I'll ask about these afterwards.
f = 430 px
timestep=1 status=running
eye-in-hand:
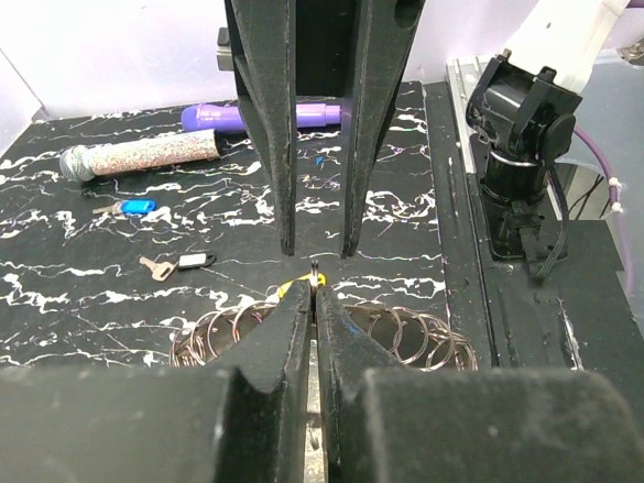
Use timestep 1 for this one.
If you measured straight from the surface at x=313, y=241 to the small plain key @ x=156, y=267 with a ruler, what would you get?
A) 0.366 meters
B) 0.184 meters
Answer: B)
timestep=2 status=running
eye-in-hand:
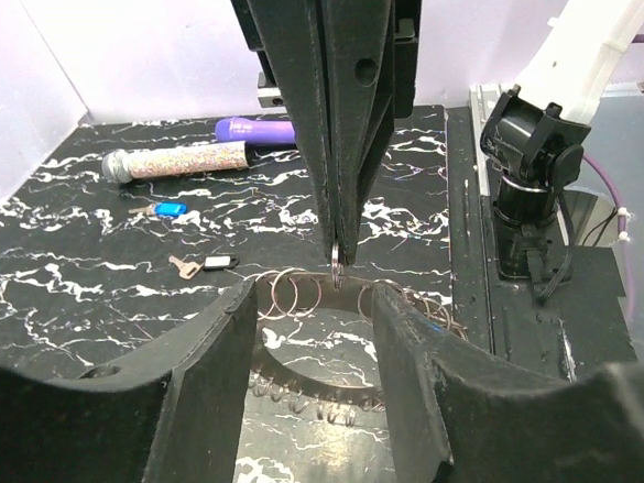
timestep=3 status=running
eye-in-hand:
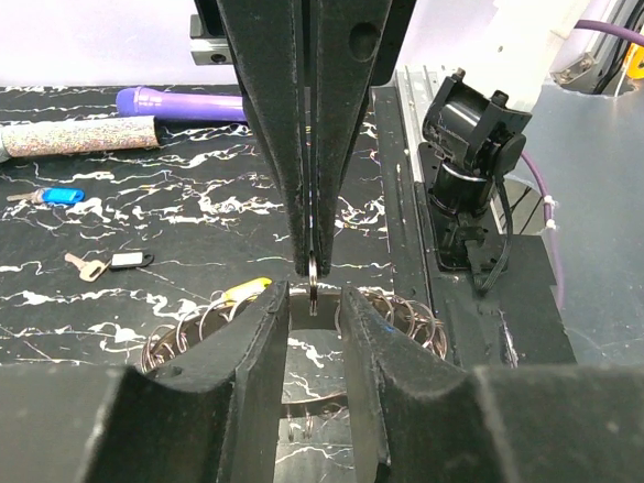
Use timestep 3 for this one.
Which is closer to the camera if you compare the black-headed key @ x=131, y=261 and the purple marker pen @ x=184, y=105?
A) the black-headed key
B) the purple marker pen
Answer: A)
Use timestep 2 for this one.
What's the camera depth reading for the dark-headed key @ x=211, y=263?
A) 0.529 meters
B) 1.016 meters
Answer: A)
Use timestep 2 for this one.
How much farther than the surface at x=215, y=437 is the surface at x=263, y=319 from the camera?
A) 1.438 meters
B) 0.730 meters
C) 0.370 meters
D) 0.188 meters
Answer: C)
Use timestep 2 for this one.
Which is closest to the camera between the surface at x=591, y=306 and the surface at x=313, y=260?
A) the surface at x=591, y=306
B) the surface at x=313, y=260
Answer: A)
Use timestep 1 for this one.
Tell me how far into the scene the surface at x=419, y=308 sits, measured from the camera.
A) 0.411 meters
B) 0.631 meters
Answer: A)
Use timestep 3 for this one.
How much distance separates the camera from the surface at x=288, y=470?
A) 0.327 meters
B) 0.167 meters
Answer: A)
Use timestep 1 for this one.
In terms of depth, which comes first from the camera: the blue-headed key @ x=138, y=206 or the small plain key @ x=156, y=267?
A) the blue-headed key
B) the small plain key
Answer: B)
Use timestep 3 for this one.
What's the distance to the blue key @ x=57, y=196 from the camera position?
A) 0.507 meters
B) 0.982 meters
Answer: A)
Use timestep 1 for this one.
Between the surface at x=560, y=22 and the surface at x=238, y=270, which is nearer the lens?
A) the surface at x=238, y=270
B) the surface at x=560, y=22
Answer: B)
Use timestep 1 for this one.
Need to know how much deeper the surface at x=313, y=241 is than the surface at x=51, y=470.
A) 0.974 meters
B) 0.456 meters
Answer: B)
